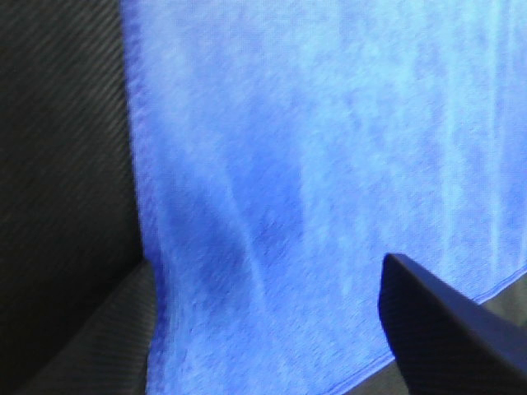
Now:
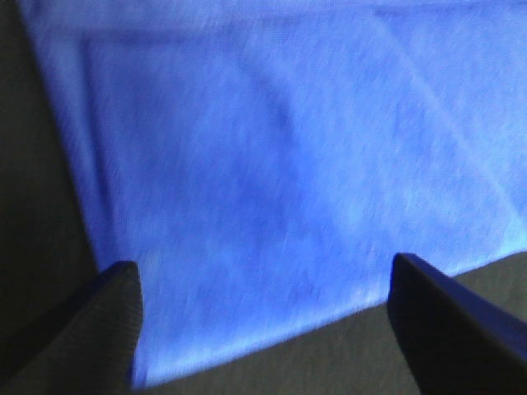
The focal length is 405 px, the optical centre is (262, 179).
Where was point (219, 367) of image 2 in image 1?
out of view
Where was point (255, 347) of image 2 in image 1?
out of view
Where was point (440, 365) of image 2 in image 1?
on the gripper
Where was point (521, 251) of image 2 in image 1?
out of view
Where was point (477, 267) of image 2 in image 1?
out of view
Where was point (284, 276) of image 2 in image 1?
out of view
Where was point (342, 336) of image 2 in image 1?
out of view
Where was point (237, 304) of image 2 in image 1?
out of view
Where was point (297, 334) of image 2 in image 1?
out of view
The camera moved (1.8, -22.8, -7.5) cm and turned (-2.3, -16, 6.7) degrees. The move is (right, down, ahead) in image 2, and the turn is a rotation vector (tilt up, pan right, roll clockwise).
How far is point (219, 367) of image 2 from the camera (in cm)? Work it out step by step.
In image 1: out of view, so can't triangulate
Estimated depth ≈ 18.9 cm
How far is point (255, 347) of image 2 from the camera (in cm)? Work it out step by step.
In image 1: out of view, so can't triangulate
Estimated depth ≈ 19.6 cm
